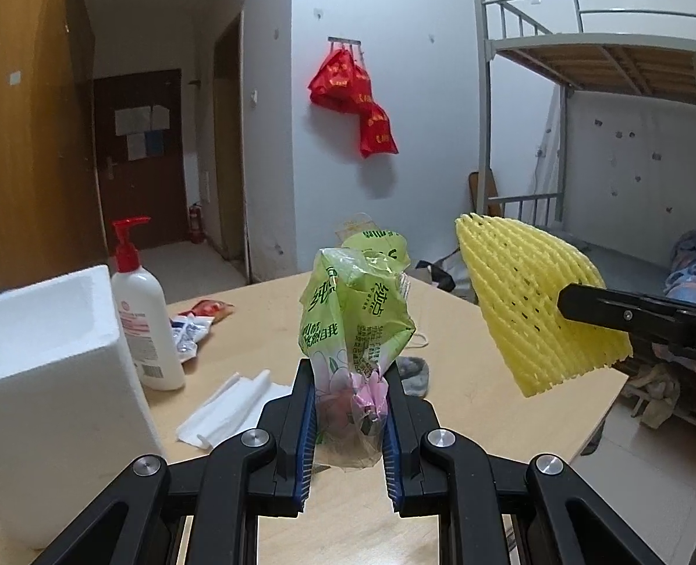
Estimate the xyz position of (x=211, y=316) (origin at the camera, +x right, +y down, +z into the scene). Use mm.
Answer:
(-207, 52, 516)

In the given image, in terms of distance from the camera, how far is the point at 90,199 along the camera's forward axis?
8.701 feet

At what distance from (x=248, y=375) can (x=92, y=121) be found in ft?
13.27

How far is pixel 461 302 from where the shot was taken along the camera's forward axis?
59.2 centimetres

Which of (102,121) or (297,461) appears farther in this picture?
(102,121)

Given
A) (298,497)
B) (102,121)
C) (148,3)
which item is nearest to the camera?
(298,497)

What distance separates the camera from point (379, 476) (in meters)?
0.27

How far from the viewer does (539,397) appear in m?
0.35

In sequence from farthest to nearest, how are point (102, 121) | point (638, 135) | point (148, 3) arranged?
point (102, 121) → point (148, 3) → point (638, 135)

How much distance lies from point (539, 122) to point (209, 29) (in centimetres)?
301.3

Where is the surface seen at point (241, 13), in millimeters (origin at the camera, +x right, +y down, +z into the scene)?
(-733, -1857, 1887)

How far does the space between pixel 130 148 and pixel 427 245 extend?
3.30 metres

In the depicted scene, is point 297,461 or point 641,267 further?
point 641,267

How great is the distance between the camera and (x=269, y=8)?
5.149 feet

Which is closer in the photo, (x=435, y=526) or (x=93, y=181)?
(x=435, y=526)

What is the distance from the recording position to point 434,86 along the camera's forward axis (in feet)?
6.55

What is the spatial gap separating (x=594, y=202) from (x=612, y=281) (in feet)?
2.69

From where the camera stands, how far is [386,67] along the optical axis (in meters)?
1.77

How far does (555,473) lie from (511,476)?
1.1 cm

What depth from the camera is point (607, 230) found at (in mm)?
1822

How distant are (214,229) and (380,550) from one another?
354.5 cm

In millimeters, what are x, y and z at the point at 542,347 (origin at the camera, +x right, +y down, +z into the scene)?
(101, 34, 165)

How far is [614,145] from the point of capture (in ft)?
5.37
